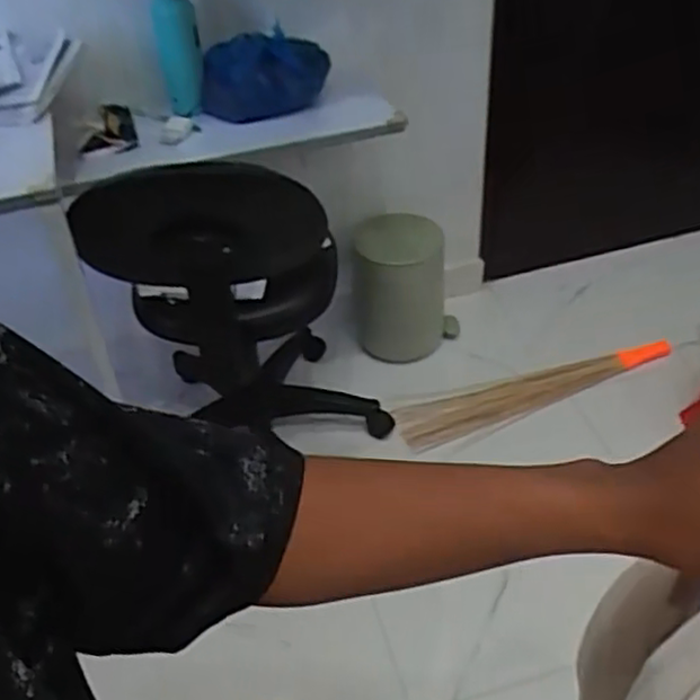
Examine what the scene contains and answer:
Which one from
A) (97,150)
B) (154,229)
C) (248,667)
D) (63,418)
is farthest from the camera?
(97,150)

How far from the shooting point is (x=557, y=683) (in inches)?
48.93

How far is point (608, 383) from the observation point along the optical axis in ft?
6.072

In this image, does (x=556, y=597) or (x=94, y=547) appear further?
(x=556, y=597)

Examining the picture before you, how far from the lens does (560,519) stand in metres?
0.389

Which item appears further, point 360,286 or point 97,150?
point 360,286

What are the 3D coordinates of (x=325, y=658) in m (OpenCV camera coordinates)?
(-0.043, 0.531, 1.314)

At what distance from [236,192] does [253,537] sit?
2.596 feet

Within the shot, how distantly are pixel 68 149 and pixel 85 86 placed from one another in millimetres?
153

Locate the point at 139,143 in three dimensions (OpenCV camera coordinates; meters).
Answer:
(-0.399, -0.390, 1.445)

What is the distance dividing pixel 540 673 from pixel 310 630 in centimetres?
39.7

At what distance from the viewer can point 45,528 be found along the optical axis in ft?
0.964

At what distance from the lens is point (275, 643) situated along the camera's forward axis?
1.327m

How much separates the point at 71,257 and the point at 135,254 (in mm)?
131

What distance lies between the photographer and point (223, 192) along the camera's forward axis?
3.532 feet

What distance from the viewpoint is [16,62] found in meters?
1.288

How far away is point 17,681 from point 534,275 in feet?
6.847

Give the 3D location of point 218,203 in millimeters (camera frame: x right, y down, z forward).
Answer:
(-187, -207, 1082)

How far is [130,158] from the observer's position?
1.436 m

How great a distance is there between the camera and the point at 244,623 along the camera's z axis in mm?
1343

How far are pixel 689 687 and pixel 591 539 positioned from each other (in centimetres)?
7.8

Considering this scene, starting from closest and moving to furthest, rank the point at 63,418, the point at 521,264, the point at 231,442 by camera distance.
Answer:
the point at 63,418, the point at 231,442, the point at 521,264

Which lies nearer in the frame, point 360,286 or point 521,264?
point 360,286
